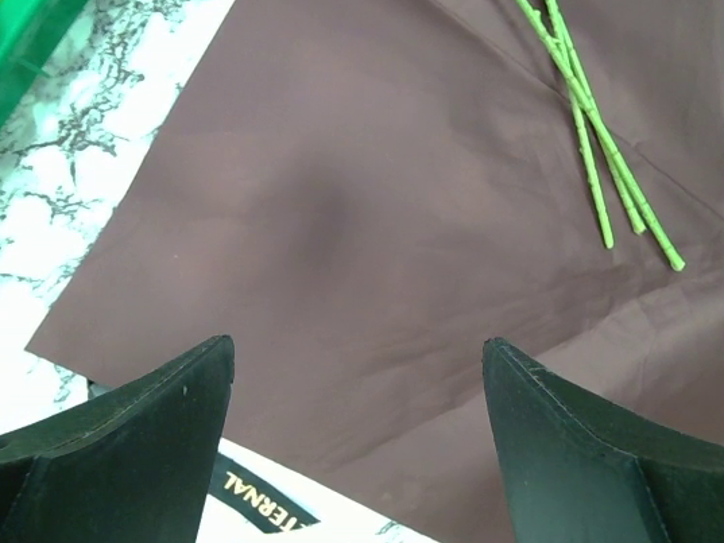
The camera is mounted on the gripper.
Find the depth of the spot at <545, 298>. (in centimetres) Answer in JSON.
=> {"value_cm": 32.7}
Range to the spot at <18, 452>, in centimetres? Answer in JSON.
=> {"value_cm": 7.2}
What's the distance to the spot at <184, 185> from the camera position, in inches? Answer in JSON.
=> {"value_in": 11.4}
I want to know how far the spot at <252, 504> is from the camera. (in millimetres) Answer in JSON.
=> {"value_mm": 314}
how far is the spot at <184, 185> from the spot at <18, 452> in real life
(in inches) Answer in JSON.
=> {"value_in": 9.2}
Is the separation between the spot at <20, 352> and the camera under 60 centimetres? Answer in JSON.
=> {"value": true}
